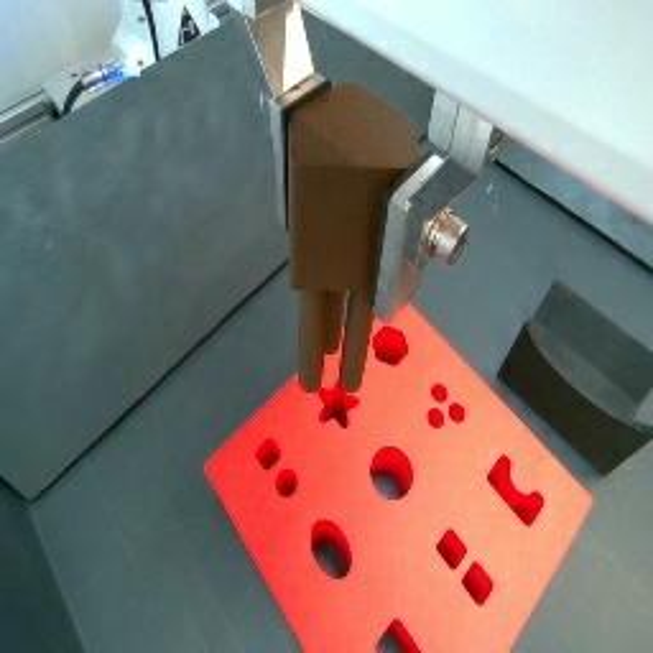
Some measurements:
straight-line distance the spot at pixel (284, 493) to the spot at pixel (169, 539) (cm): 10.8
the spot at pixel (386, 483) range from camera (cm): 36.7
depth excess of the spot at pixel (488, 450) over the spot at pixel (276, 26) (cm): 21.6
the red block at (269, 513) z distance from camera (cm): 31.5
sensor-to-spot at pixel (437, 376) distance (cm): 36.7
